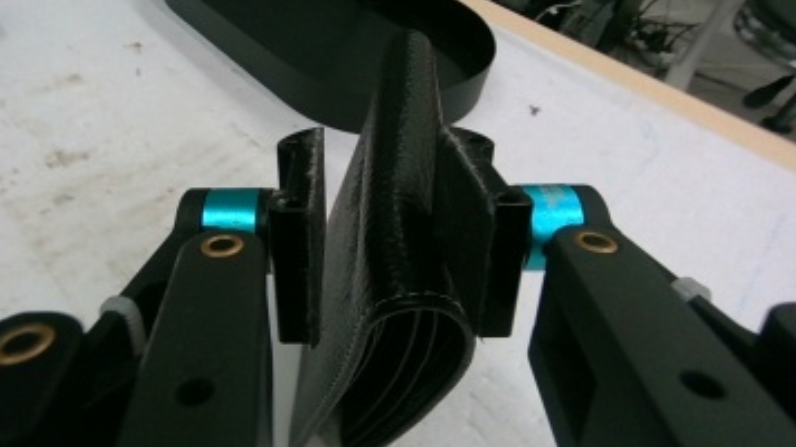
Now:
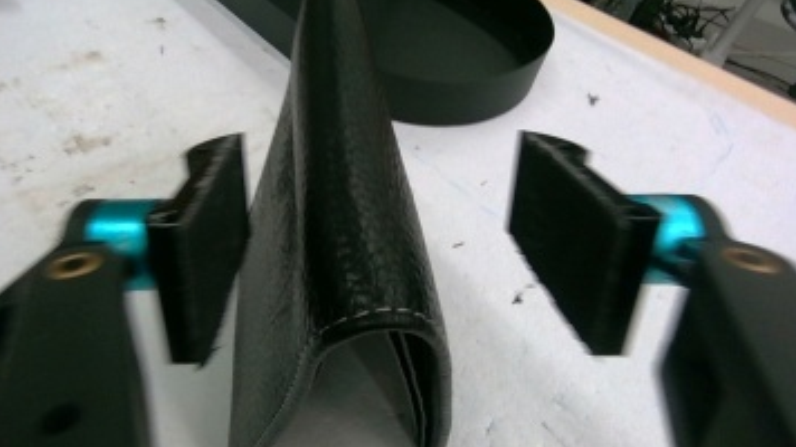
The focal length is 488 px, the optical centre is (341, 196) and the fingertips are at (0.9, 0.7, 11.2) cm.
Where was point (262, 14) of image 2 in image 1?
[231, 38]
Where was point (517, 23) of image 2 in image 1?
[467, 42]
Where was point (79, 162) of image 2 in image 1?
[60, 174]
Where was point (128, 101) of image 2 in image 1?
[106, 119]
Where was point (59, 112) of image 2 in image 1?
[41, 130]
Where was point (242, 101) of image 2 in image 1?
[211, 117]
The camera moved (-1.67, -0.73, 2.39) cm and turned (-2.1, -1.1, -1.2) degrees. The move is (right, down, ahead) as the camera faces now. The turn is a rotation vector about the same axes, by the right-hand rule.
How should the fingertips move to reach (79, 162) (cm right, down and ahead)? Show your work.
In image 1: (60, 174)
Lens distortion: small
With the camera's turn undone = (60, 174) rotated by (2.1, 1.1, 1.2) degrees = (72, 151)
Shift in y = 151 - 162 = -11 px
Pixels from centre = 151 - 196 = -45 px
Depth = (focal length * move down - pixels from centre * move ahead) / shift = (488 * (-0.73) - (-45) * 2.39) / (-11) = (-356.24 - (-107.55)) / (-11) = -248.69 / (-11) = 22.6 cm
Right of the camera = (x - centre x) * depth / focal length = (79 - 341) * 22.6 / 488 = -12.1 cm
Down from the camera = (y - centre y) * depth / focal length = (162 - 196) * 22.6 / 488 = -1.6 cm
From the fingertips = (right, down, depth) - fingertips = (-12.1, -1.6, 22.6) - (0.9, 0.7, 11.2) = (-13.0, -2.3, 11.4) cm
Would the fingertips close on that exact spot? no
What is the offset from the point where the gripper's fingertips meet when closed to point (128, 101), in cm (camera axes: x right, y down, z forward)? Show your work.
In image 1: (106, 119)
Lens distortion: small, but the point shifts too little to triangulate reliably
Depth: about 25.7 cm
Right of the camera = (x - centre x) * depth / focal length = (128 - 341) * 25.7 / 488 = -11.2 cm
Down from the camera = (y - centre y) * depth / focal length = (101 - 196) * 25.7 / 488 = -5.0 cm
From the fingertips = (right, down, depth) - fingertips = (-11.2, -5.0, 25.7) - (0.9, 0.7, 11.2) = (-12.1, -5.7, 14.5) cm
Would the fingertips close on that exact spot? no
